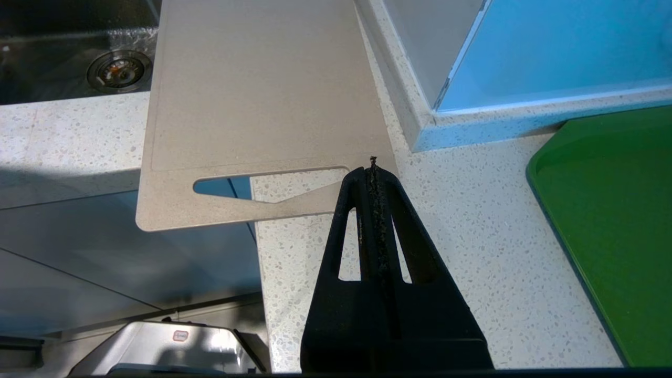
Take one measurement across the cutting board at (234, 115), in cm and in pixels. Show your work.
Actual size ≈ 23.4 cm
Edge pixels: (148, 115), (382, 115)
Size in pixels = 382 - 148 = 234 px
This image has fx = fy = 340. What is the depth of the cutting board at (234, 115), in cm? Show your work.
Distance from the camera = focal length · actual size / size in pixels = 340 · 23.4 / 234 = 34.0 cm
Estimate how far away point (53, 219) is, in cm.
37.0
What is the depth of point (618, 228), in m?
0.31
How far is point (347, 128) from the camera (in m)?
0.34
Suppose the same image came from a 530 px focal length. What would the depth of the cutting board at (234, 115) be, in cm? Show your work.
Distance from the camera = focal length · actual size / size in pixels = 530 · 23.4 / 234 = 53.0 cm
